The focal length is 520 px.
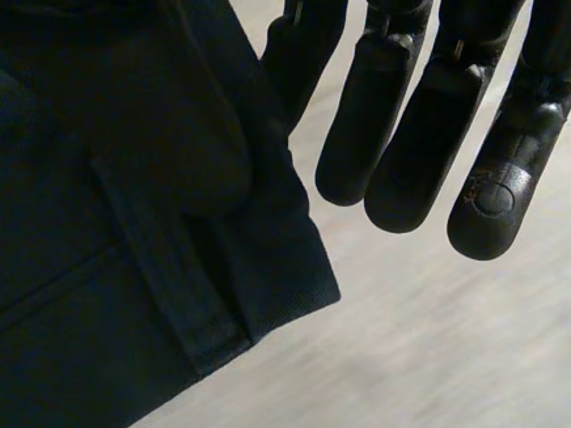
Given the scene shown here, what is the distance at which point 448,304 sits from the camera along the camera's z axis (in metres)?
0.55

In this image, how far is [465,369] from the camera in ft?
1.74

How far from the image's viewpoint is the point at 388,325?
0.54m

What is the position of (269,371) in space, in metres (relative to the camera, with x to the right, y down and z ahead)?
(-0.016, 0.160, 0.520)

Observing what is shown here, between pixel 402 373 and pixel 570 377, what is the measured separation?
0.19 m

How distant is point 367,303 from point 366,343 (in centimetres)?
4.4

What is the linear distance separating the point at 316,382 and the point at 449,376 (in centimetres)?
14.3

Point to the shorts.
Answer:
(39, 303)

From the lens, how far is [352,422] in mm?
508

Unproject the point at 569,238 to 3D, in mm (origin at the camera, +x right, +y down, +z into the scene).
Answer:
(337, 29, 588)

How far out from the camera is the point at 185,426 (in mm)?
495

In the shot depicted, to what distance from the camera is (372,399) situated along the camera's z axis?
1.697 feet

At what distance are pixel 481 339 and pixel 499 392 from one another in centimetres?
5.8

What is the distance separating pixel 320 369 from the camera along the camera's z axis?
524mm

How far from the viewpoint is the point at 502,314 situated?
0.55 meters
